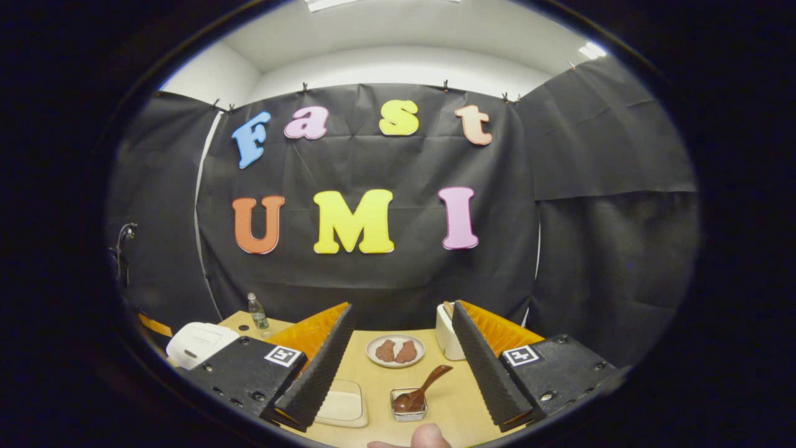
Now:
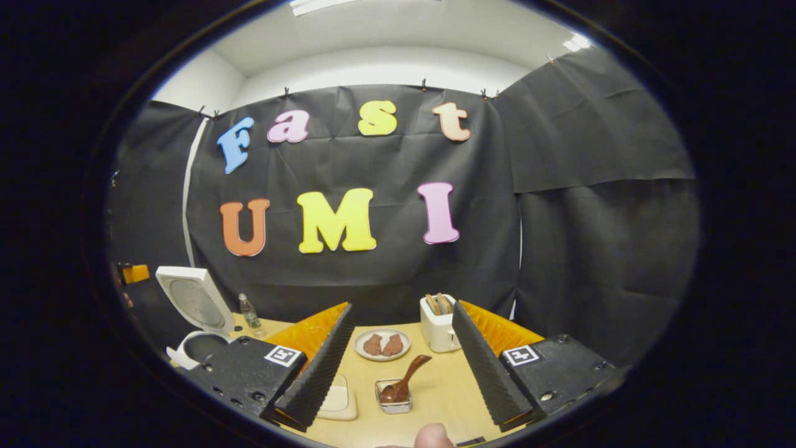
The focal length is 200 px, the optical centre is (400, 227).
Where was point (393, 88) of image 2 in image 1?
[415, 87]
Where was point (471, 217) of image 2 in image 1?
[490, 223]
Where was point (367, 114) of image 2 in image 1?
[388, 113]
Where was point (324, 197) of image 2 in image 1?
[342, 197]
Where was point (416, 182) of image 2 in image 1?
[437, 186]
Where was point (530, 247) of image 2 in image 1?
[547, 256]
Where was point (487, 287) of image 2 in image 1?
[503, 294]
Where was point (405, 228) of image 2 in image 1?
[424, 232]
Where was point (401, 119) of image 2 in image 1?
[423, 119]
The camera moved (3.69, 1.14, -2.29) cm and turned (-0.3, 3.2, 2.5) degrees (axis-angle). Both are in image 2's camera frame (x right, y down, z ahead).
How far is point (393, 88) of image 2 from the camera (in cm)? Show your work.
Same point in image 1: (415, 87)
Lens distortion: too large to triangulate
Estimated depth ≈ 94.9 cm
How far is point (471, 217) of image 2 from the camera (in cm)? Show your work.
Same point in image 1: (490, 223)
Lens distortion: small
Corrected for the turn = (490, 223) rotated by (0.3, -3.2, -2.5) degrees = (477, 218)
Shift in x = 477 - 471 = 6 px, too small to triangulate
Estimated depth ≈ 93.9 cm
